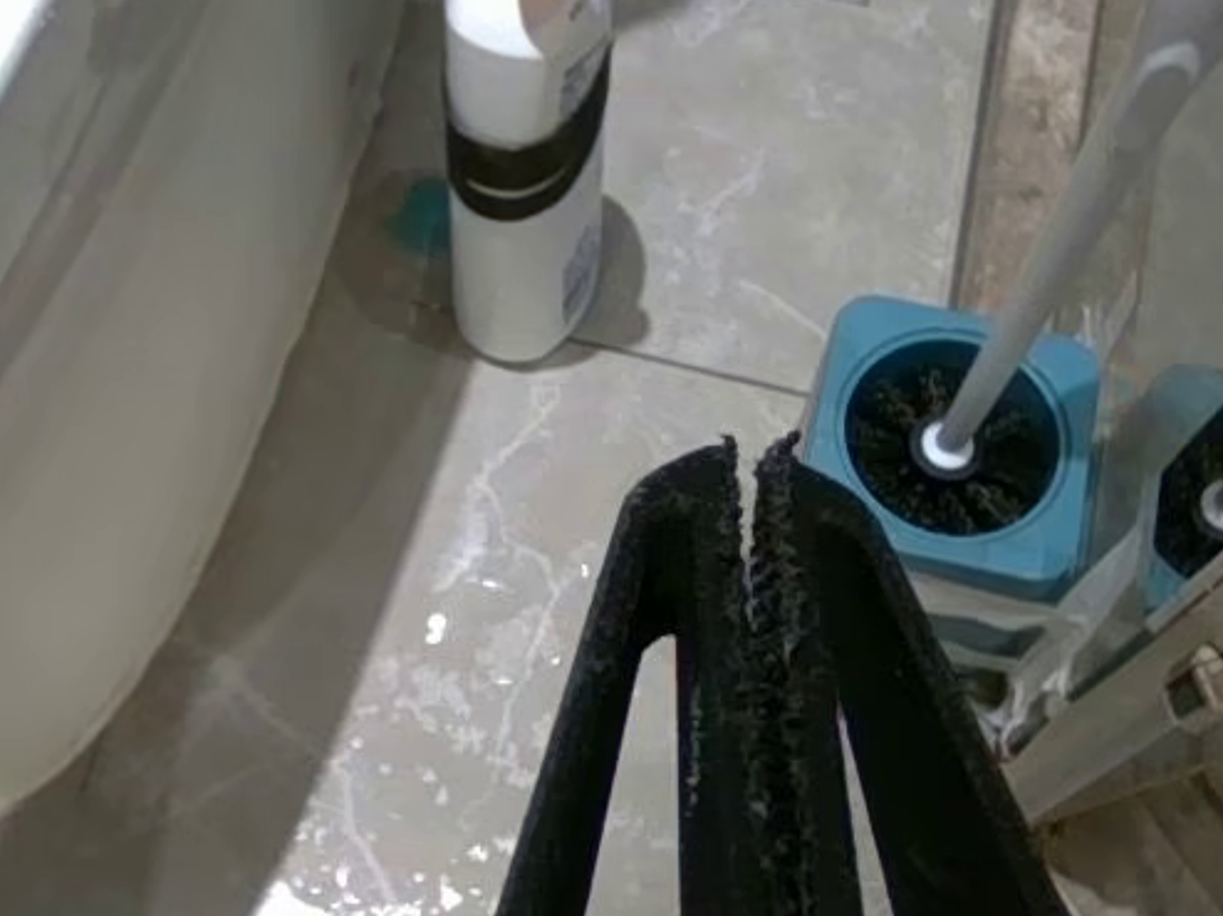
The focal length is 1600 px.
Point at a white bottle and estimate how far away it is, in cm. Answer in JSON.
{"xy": [533, 3], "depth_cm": 51.8}
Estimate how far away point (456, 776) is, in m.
0.663
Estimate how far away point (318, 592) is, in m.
0.687
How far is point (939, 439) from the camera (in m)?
0.551
